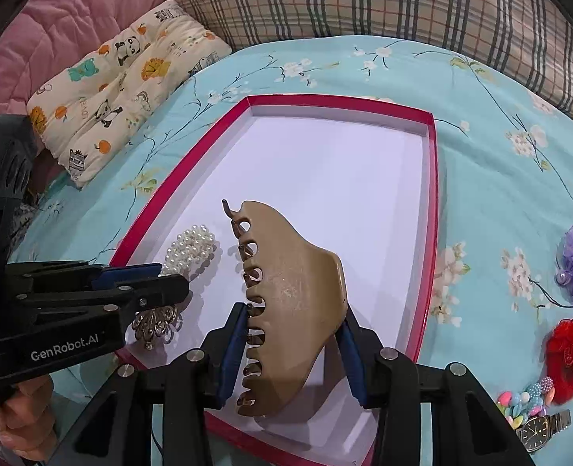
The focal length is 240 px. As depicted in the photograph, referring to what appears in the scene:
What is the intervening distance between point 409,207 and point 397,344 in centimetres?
9.9

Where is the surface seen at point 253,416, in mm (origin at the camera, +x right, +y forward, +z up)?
(-16, 91, -87)

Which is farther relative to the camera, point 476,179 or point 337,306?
point 476,179

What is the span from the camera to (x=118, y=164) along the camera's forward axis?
307 mm

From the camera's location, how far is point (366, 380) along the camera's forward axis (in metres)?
0.066

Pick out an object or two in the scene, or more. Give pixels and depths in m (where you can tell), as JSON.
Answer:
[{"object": "plaid blanket", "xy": [383, 6]}, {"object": "panda-print cushion", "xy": [127, 81], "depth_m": 0.341}, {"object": "red fabric flower", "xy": [570, 354]}, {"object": "wristwatch", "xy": [540, 428]}]

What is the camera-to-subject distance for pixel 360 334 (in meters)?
0.089

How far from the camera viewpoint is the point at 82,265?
4.85 inches

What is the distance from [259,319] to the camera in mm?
106

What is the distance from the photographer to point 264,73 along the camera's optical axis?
12.43 inches

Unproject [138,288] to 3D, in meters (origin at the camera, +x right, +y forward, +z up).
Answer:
(-0.083, 0.116, -0.030)

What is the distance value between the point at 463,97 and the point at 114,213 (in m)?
0.445

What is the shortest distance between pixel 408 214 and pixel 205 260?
5.97 inches

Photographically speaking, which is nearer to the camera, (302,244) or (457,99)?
(302,244)

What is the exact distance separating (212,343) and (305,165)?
168mm

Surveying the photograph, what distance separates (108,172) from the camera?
30.5 centimetres

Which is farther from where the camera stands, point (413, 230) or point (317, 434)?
point (413, 230)

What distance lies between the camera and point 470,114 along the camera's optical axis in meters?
0.197
